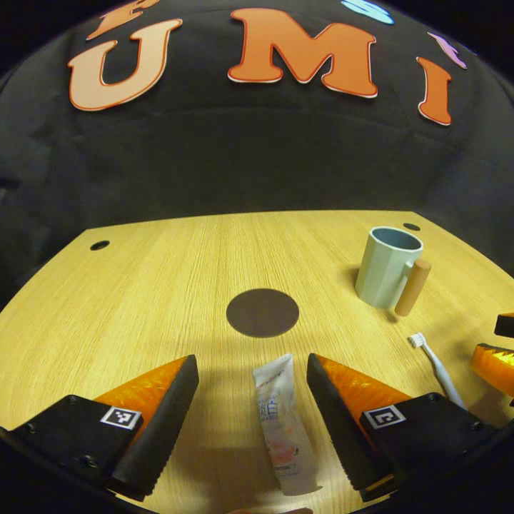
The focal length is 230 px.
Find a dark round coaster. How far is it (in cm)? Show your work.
Location: (262, 311)
Opposite edges: (226, 313), (298, 313)
Apparent size = 298 - 226 = 72 px
Physical size: about 9.7 cm
Distance = focal length * physical size / apparent size = 230 * 9.7 / 72 = 31.0 cm
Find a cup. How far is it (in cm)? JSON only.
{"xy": [392, 254], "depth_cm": 25.2}
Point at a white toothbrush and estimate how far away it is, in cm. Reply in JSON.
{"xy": [417, 340], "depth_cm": 22.3}
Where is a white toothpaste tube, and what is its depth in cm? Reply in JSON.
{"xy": [275, 383], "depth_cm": 19.3}
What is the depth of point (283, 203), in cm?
61.1
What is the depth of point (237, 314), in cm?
29.6
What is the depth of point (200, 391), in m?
0.197
